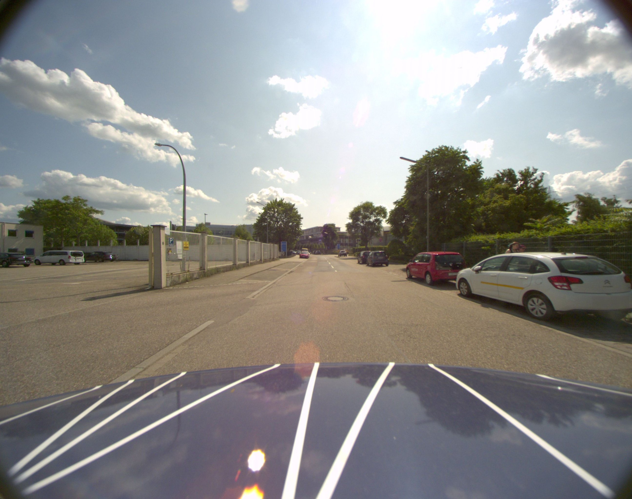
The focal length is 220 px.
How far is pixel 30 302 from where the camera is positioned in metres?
7.43

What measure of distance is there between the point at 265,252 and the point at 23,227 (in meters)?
44.6

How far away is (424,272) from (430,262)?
593 mm

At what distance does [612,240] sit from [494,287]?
4437 millimetres

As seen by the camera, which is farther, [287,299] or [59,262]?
[59,262]

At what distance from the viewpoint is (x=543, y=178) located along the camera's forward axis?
2193cm

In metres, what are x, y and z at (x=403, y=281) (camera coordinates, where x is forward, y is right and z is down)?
(12.11, 4.72, 1.61)

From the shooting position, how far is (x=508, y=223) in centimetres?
1888

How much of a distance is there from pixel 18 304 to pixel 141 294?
3.17 m

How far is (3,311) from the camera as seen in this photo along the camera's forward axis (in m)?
6.37

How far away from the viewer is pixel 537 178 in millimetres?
21736

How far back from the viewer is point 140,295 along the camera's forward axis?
8.21 meters

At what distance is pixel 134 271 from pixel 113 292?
39.0 ft

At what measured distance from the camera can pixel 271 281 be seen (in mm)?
12318

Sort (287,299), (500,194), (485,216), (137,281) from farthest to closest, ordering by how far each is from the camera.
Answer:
(485,216) → (500,194) → (137,281) → (287,299)

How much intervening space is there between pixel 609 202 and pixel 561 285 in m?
64.4

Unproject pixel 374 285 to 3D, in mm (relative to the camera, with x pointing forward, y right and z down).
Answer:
(10794, 2765, 1621)

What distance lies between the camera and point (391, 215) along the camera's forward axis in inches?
1177

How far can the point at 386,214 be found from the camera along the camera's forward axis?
1955 inches

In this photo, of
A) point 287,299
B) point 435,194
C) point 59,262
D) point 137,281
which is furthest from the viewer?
point 59,262

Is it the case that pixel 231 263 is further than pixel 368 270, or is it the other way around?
pixel 368 270

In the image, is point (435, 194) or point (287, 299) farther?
point (435, 194)

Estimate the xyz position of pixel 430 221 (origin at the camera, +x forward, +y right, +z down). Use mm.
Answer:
(20313, 10391, -2779)
